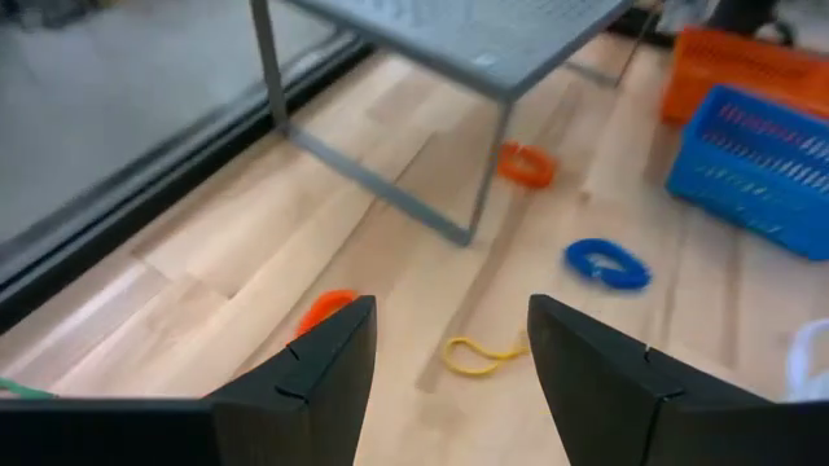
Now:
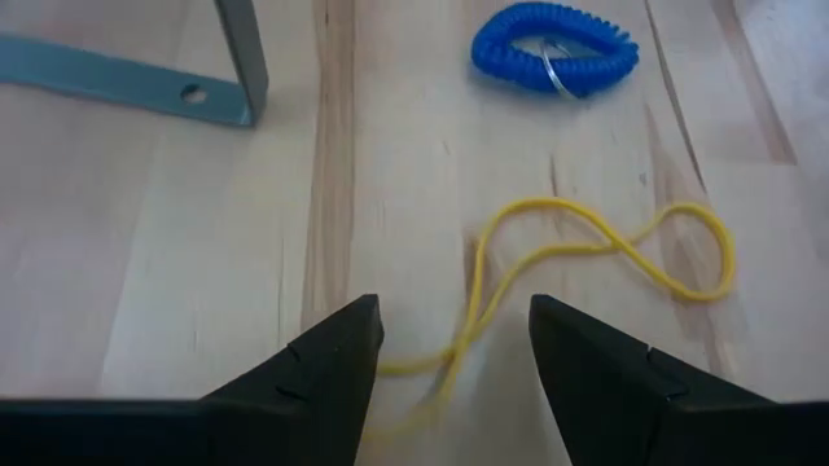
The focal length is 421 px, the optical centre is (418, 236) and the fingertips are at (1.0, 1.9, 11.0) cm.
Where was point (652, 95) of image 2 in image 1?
[655, 306]
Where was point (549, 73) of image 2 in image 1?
[596, 271]
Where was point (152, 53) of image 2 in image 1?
[441, 208]
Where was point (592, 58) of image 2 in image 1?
[622, 272]
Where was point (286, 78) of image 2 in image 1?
[484, 233]
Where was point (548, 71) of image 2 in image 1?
[595, 270]
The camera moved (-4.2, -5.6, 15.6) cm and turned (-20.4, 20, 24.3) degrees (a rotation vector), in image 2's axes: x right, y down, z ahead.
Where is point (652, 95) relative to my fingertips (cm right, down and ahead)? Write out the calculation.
In image 1: (655, 306)
Lens distortion: small
Without the rotation = (655, 306) rotated by (20.4, -20, -24.3) degrees = (472, 91)
Shift in x = 472 − 652 = -180 px
Pixels from centre = 472 − 418 = 54 px
Depth = (focal length × move right − pixels from centre × move ahead) ÷ shift = (421 × (-4.2) − 54 × 15.6) ÷ (-180) = (-1768.2 − 842.4) ÷ (-180) = -2610.6 ÷ (-180) = 14.5 cm
Right of the camera = (x − centre x) × depth ÷ focal length = (652 − 418) × 14.5 ÷ 421 = 8.1 cm
Down from the camera = (y − centre y) × depth ÷ focal length = (95 − 236) × 14.5 ÷ 421 = -4.9 cm
From the fingertips = (right, down, depth) − fingertips = (8.1, -4.9, 14.5) − (1.0, 1.9, 11.0) = (7.1, -6.8, 3.5) cm
If I closed now, would that point be between the fingertips? no
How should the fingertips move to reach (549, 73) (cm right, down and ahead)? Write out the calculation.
In image 1: (596, 271)
Lens distortion: small
Without the rotation = (596, 271) rotated by (20.4, -20, -24.3) degrees = (415, 79)
Shift in x = 415 − 549 = -134 px
Pixels from centre = 415 − 418 = -3 px
Depth = (focal length × move right − pixels from centre × move ahead) ÷ shift = (421 × (-4.2) − (-3) × 15.6) ÷ (-134) = (-1768.2 − (-46.8)) ÷ (-134) = -1721.4 ÷ (-134) = 12.8 cm
Right of the camera = (x − centre x) × depth ÷ focal length = (549 − 418) × 12.8 ÷ 421 = 4.0 cm
Down from the camera = (y − centre y) × depth ÷ focal length = (73 − 236) × 12.8 ÷ 421 = -5.0 cm
From the fingertips = (right, down, depth) − fingertips = (4.0, -5.0, 12.8) − (1.0, 1.9, 11.0) = (3.0, -6.9, 1.8) cm
If I closed now, would that point be between the fingertips? no
